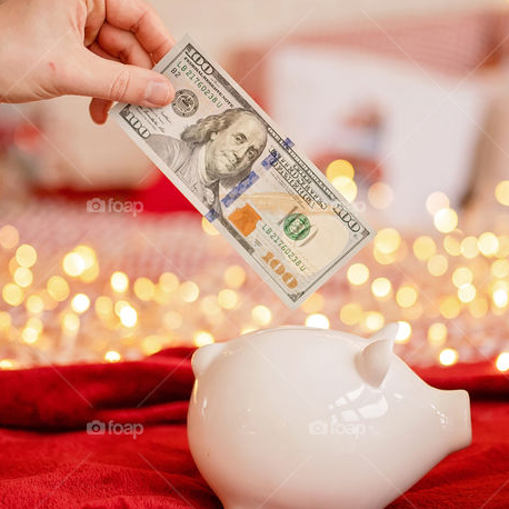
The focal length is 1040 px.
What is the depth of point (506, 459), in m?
0.685
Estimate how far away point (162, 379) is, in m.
0.765
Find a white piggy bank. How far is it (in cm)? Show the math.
Pixel: (316, 425)
Edges: (187, 422), (469, 427)
Span in the image = sqrt((469 - 187)^2 + (427 - 422)^2) = 282 px
Real span ≈ 16.0 cm
Depth = focal length * real span / span in the image = 1040 * 16.0 / 282 = 59.0 cm
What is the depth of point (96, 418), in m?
0.749
